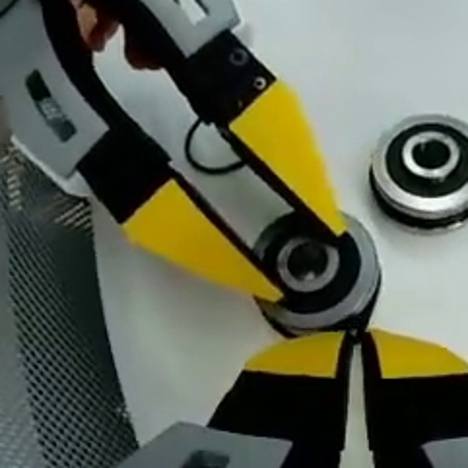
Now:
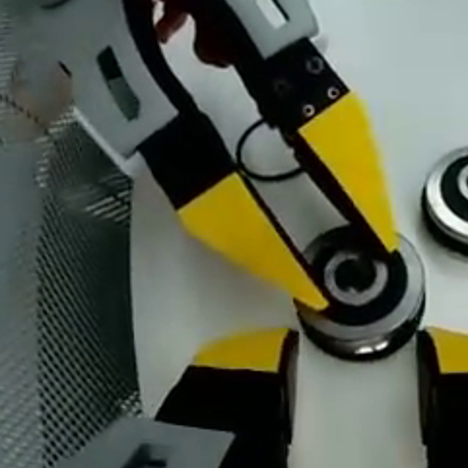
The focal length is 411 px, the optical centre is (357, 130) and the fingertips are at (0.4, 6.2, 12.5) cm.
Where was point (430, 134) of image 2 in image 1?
[374, 107]
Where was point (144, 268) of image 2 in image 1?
[112, 278]
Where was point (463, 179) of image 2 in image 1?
[408, 152]
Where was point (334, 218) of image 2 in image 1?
[281, 206]
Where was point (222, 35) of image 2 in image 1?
[147, 39]
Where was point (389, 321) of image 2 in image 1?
[347, 305]
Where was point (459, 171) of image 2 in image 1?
[403, 144]
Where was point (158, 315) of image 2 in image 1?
[132, 324]
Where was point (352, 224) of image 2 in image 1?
[297, 211]
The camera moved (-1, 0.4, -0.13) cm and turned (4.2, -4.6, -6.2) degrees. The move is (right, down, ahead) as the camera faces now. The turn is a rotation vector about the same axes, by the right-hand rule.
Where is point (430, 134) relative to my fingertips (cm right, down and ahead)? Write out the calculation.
In image 1: (374, 107)
Lens distortion: small
Corrected for the turn = (374, 107) rotated by (-4.2, 4.6, 6.2) degrees = (408, 141)
Shift in x = 408 − 430 = -22 px
Pixels from centre = 408 − 357 = 51 px
Depth = (focal length × move right − pixels from centre × move ahead) / shift = (411 × (-1) − 51 × (-0.13)) / (-22) = (-411 − (-6.63)) / (-22) = -404.37 / (-22) = 18.4 cm
Right of the camera = (x − centre x) × depth / focal length = (430 − 357) × 18.4 / 411 = 3.3 cm
Down from the camera = (y − centre y) × depth / focal length = (134 − 130) × 18.4 / 411 = 0.2 cm
From the fingertips = (right, down, depth) − fingertips = (3.3, 0.2, 18.4) − (0.4, 6.2, 12.5) = (2.9, -6.0, 5.9) cm
Between the fingers? no
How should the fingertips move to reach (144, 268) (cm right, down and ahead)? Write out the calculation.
In image 1: (112, 278)
Lens distortion: too large to triangulate
Depth ≈ 15.0 cm
Right of the camera ≈ -9.0 cm
Down from the camera ≈ 5.8 cm
From the fingertips = (right, down, depth) − fingertips = (-9.0, 5.8, 15.0) − (0.4, 6.2, 12.5) = (-9.4, -0.4, 2.5) cm
Between the fingers? no
